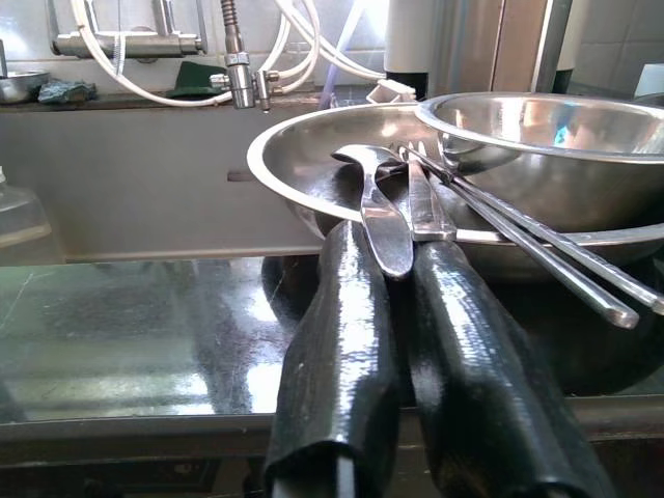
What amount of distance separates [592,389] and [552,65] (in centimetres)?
33.3

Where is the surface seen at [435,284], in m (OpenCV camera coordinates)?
(0.018, 0.007, 0.071)

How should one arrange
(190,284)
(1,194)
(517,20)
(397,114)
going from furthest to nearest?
(1,194)
(517,20)
(397,114)
(190,284)

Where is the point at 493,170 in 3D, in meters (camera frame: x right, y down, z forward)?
(0.064, -0.028, 0.163)

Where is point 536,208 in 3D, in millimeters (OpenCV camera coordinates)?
(80, -13, 162)

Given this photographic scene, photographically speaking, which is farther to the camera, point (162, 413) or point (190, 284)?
point (190, 284)

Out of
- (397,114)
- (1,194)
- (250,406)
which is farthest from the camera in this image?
(1,194)

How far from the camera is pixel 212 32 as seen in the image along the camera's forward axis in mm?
540

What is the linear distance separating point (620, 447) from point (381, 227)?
0.302ft

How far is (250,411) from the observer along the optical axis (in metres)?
0.112

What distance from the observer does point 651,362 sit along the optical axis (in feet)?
0.395

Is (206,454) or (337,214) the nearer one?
(206,454)

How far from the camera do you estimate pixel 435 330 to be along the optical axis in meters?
0.065

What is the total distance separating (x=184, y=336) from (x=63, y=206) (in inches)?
22.11

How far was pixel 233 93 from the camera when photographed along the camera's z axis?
42.2cm

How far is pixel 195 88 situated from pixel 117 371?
0.479 meters

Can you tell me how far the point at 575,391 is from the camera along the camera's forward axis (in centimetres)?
11.4

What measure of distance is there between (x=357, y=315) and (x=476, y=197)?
110 mm

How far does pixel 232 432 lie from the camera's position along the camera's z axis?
0.112 m

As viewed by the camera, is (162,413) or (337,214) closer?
(162,413)

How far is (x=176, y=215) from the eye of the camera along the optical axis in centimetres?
59.9

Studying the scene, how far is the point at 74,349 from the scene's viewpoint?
0.445 ft

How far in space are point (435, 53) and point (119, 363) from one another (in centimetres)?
36.1
